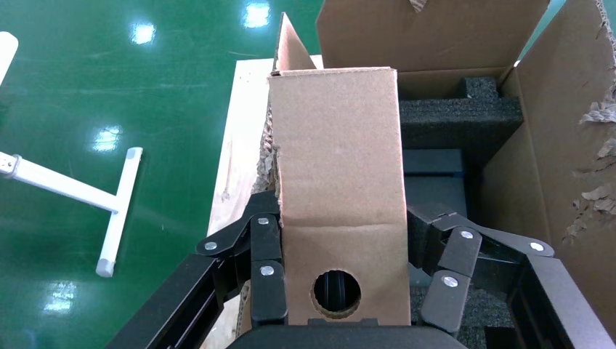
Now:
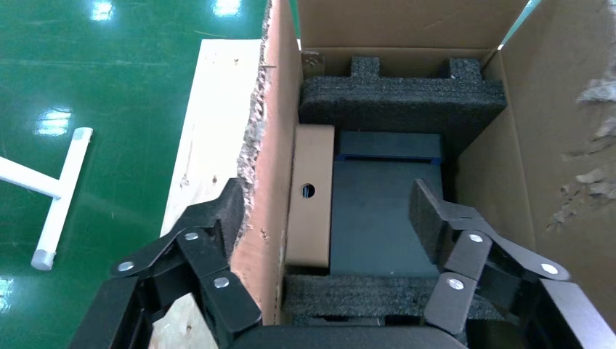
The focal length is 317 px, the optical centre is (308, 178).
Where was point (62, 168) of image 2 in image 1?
[118, 185]
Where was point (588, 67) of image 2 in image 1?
[591, 90]
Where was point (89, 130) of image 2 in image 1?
[140, 149]
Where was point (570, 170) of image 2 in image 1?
[580, 186]
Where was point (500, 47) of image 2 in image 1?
[516, 64]
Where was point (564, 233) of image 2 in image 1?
[577, 245]
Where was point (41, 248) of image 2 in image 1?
[103, 257]
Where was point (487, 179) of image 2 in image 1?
[508, 191]
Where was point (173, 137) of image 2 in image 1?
[213, 152]
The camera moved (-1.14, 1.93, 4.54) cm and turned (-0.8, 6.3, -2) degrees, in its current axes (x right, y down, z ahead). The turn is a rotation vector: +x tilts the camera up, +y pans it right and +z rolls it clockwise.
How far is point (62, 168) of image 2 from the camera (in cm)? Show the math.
Match in image 1: (118, 185)
Lens distortion: small
Without the rotation = (118, 185) rotated by (0.8, -6.3, 2) degrees = (67, 173)
Disparity in x = 67 - 62 = 5 px, too small to triangulate
Depth by eye ≈ 127.3 cm
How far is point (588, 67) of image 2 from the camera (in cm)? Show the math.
Match in image 1: (591, 90)
Lens distortion: small
Without the rotation = (591, 90) rotated by (0.8, -6.3, 2) degrees = (537, 101)
Disparity in x = 537 - 588 = -51 px
Pixels from centre = 537 - 308 = 229 px
Depth = (focal length × move right - pixels from centre × move ahead) / disparity = (317 × (-1.14) - 229 × 4.54) / (-51) = (-361.38 - 1039.66) / (-51) = -1401.04 / (-51) = 27.5 cm
